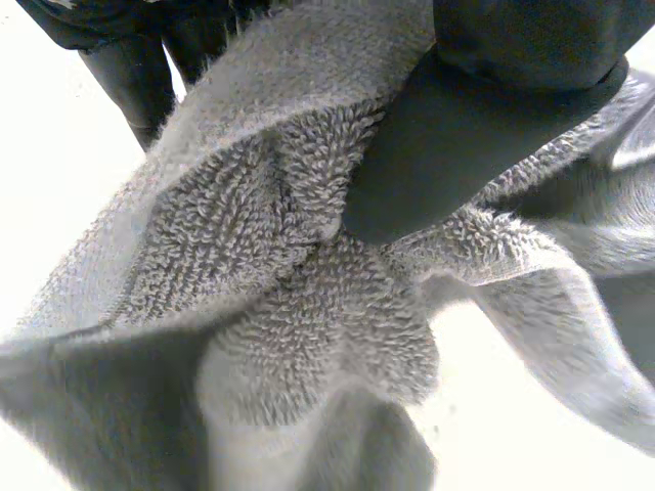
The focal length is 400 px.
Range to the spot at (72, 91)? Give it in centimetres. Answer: It's about 54.2 centimetres away.
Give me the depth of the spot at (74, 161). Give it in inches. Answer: The spot at (74, 161) sits about 20.5 inches away.
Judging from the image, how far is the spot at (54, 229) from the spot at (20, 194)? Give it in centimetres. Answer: The distance is about 5.9 centimetres.
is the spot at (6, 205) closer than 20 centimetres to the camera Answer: No
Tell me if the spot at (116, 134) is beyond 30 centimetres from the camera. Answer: Yes
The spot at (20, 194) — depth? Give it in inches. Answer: Roughly 19.4 inches from the viewpoint.
